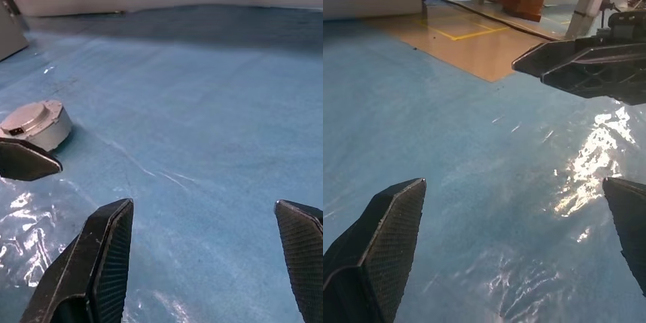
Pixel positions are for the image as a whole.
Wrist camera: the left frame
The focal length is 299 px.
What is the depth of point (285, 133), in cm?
27.4
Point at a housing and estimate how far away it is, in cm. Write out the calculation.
Pixel: (33, 126)
Edges: (10, 114), (70, 130)
Size in the image = sqrt((70 - 10)^2 + (130 - 114)^2) = 62 px
Real size: about 7.3 cm
Distance from the camera = focal length * real size / size in the image = 299 * 7.3 / 62 = 35.2 cm
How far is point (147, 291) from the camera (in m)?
0.195
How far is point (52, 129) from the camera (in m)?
0.337
